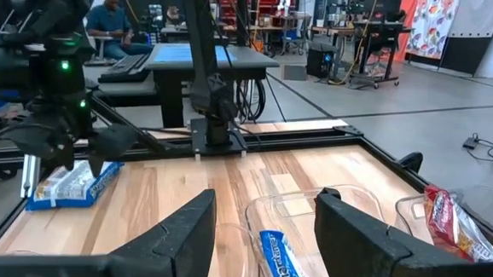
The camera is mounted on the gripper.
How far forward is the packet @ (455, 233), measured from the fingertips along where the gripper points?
Close to 10.7 centimetres.
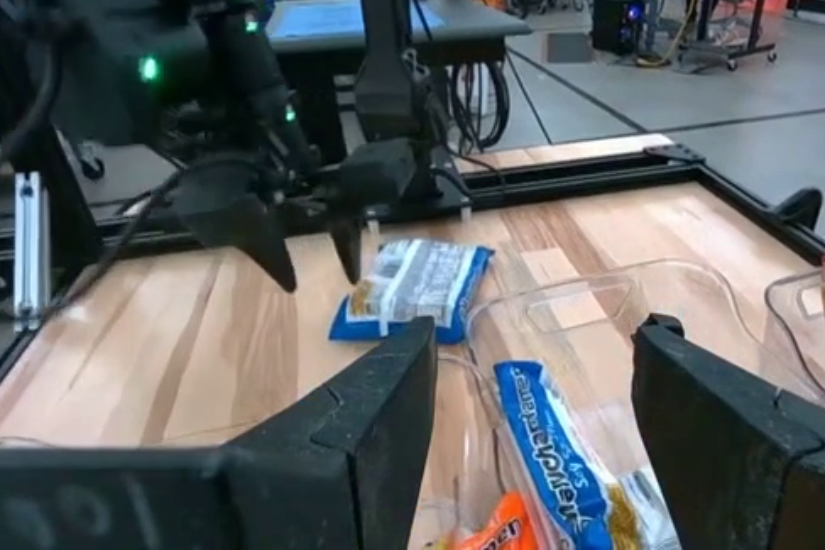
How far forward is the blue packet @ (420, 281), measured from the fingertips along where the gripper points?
Close to 34.1 centimetres.
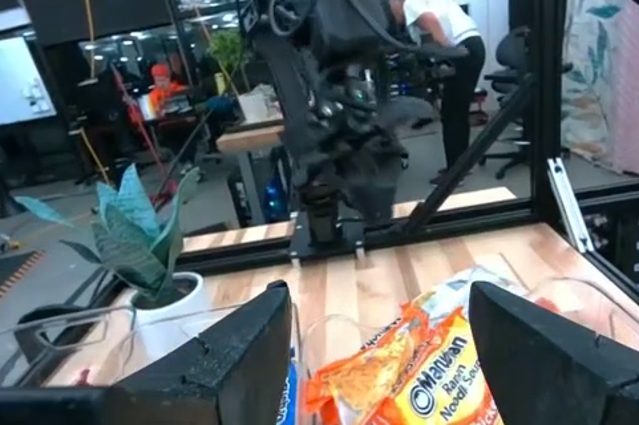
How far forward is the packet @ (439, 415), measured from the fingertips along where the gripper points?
Close to 15.5 centimetres.
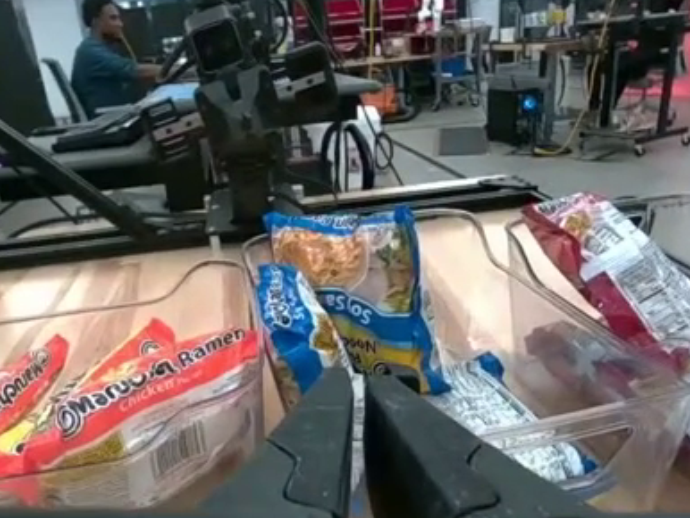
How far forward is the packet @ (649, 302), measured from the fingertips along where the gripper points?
Close to 17.1 centimetres.
